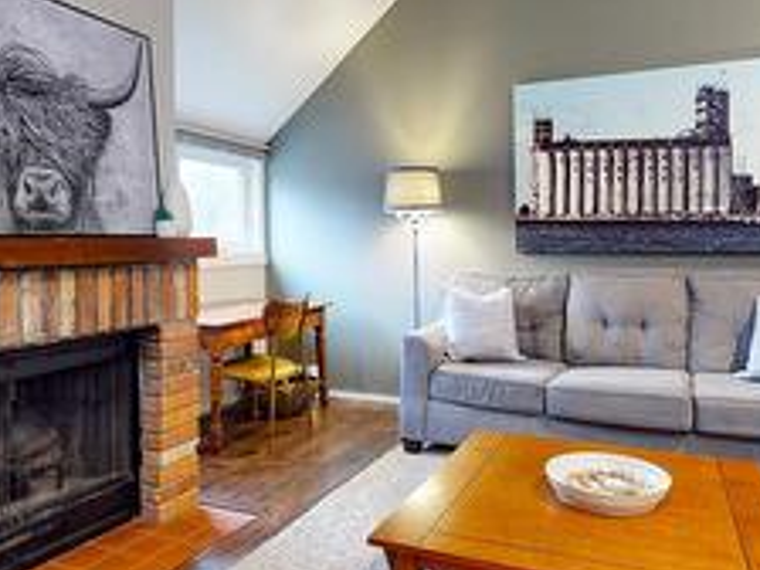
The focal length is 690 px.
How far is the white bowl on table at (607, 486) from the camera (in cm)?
183.3
